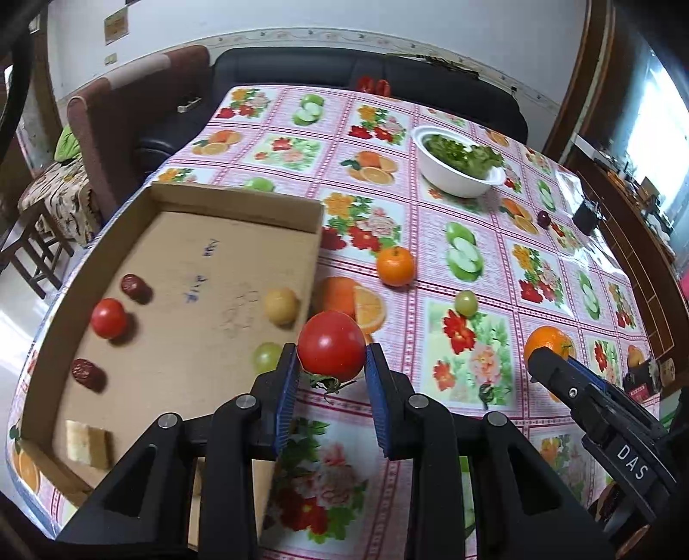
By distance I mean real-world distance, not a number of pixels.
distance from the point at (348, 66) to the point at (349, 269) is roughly 52.5 in
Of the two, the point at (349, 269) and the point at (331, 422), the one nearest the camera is the point at (331, 422).
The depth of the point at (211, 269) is 8.5 in.
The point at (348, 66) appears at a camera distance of 40.0 in.
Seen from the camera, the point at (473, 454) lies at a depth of 2.5 in.
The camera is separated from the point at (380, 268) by 8.7 in.
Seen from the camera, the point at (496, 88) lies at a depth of 38.5 in.
